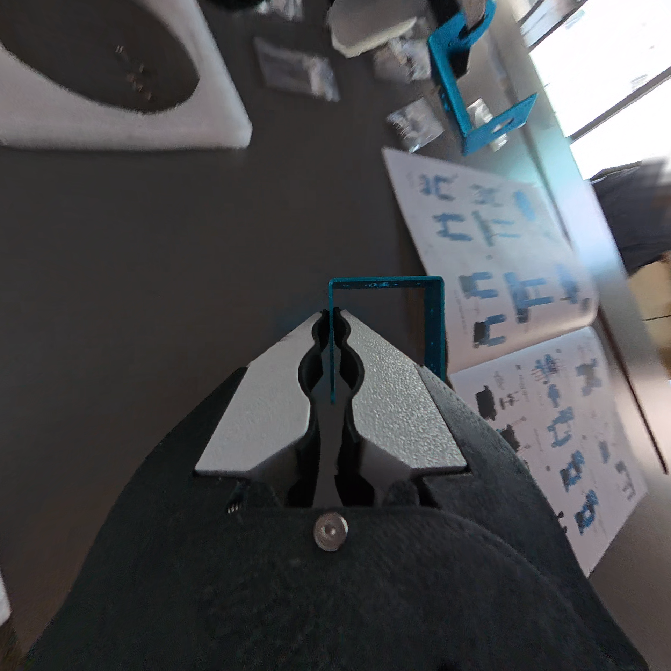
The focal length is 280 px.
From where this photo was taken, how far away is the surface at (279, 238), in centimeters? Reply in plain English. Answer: From the lens, the surface at (279, 238) is about 18.2 centimeters away.
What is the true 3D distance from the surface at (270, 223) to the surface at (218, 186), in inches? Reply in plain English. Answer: Taking depth into account, the surface at (270, 223) and the surface at (218, 186) are 1.4 inches apart.
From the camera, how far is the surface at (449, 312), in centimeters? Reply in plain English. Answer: In this image, the depth of the surface at (449, 312) is roughly 23.0 centimeters.
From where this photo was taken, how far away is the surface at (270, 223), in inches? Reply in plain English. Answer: Seen from the camera, the surface at (270, 223) lies at a depth of 7.1 inches.
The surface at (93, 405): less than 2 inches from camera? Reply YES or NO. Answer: NO
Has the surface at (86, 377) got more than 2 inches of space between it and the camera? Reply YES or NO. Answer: YES
